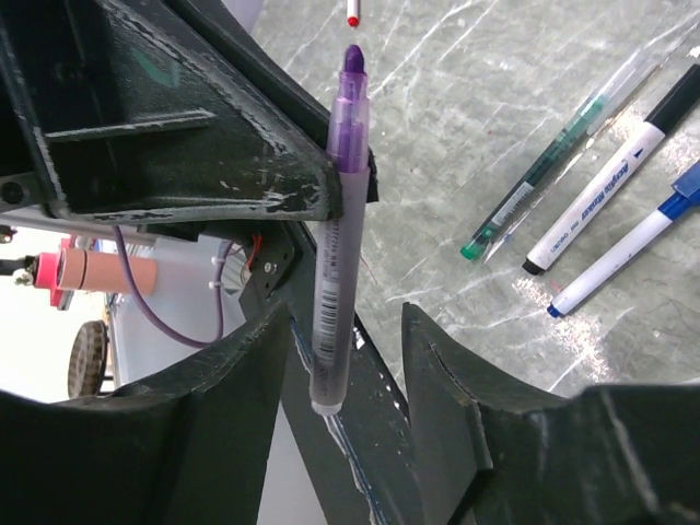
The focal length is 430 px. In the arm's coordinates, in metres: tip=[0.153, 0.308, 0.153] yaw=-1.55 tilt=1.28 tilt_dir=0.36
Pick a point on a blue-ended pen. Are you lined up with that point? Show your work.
Blue-ended pen: at (596, 270)
Spot straight below the gripper: (538, 336)
Error right in the picture ≈ 0.038 m
Error up in the picture ≈ 0.030 m
Picture right, in the arm's axes = (cos(yaw), sin(yaw)) = (cos(-1.55), sin(-1.55)) = (0.021, -1.000)
Picture up, in the arm's axes = (-sin(yaw), cos(yaw)) = (1.000, 0.021)
Move = error right · picture right + error up · picture up = 0.038 · (0.021, -1.000) + 0.030 · (1.000, 0.021) = (0.031, -0.037) m
Goal = tip + move = (0.153, 0.308) + (0.031, -0.037) = (0.184, 0.271) m
Distance to move = √(0.031² + (-0.037)²) = 0.048 m
Lined up (within 0.02 m)? 0.048 ≥ 0.02, so no
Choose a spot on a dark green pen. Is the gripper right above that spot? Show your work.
Dark green pen: at (608, 98)
Spot straight below the gripper: (538, 336)
Error right in the picture ≈ 0.054 m
Error up in the picture ≈ 0.123 m
Picture right, in the arm's axes = (cos(yaw), sin(yaw)) = (cos(-1.55), sin(-1.55)) = (0.021, -1.000)
Picture up, in the arm's axes = (-sin(yaw), cos(yaw)) = (1.000, 0.021)
Move = error right · picture right + error up · picture up = 0.054 · (0.021, -1.000) + 0.123 · (1.000, 0.021) = (0.124, -0.051) m
Goal = tip + move = (0.153, 0.308) + (0.124, -0.051) = (0.277, 0.257) m
Distance to move = √(0.124² + (-0.051)²) = 0.134 m
Lined up (within 0.02 m)? 0.134 ≥ 0.02, so no
